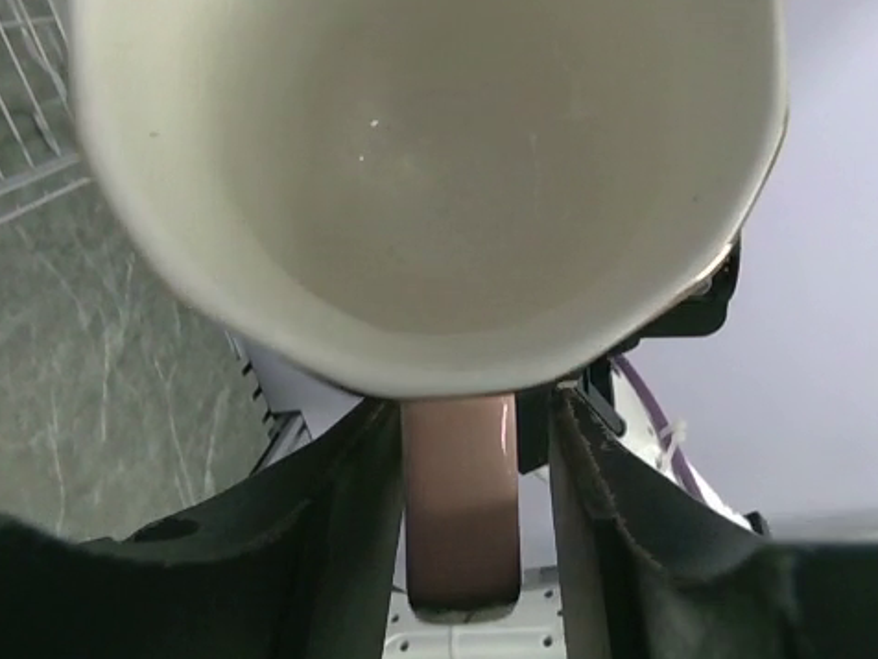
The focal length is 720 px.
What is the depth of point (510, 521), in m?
0.108
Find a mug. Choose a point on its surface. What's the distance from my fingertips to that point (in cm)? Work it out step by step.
Where the fingertips would meet: at (479, 399), depth: about 14.9 cm
Mug: at (430, 124), depth: about 12.1 cm
Ahead = object depth - fingertip depth = 12.1 - 14.9 = -2.8 cm
Right of the fingertips: about -0.7 cm
Down from the fingertips: about -4.9 cm
Total distance = sqrt(ahead^2 + right^2 + down^2) = sqrt((-2.8)^2 + (-0.7)^2 + (-4.9)^2) = 5.7 cm
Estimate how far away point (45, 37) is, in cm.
51.9
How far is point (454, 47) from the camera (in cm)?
11.6
